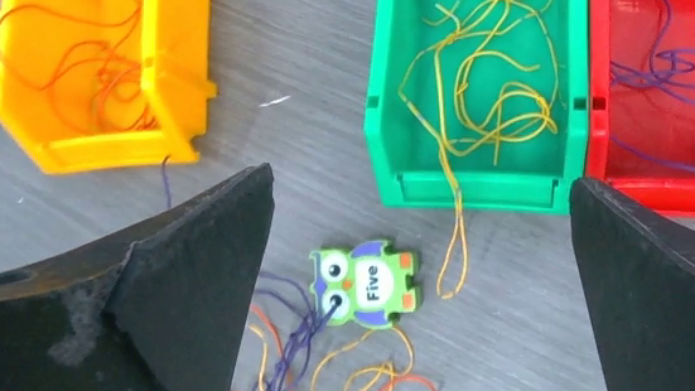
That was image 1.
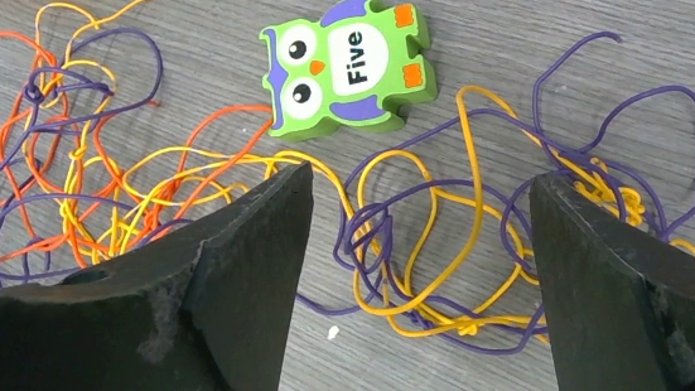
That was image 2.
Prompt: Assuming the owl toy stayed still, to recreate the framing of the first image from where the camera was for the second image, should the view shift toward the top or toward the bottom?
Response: Toward the top.

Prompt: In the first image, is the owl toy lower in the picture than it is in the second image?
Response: Yes.

